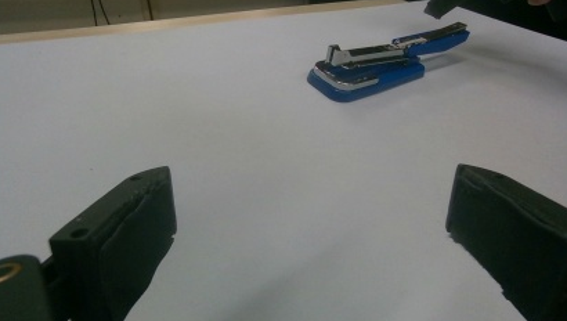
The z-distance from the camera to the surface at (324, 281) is 151 millimeters.
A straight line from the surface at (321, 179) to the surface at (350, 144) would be 48 millimeters long.
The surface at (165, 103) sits 253 millimeters from the camera.
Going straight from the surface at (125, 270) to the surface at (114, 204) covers 16 millimeters.
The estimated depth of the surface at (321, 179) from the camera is 204 millimeters.
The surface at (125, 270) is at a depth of 68 millimeters.
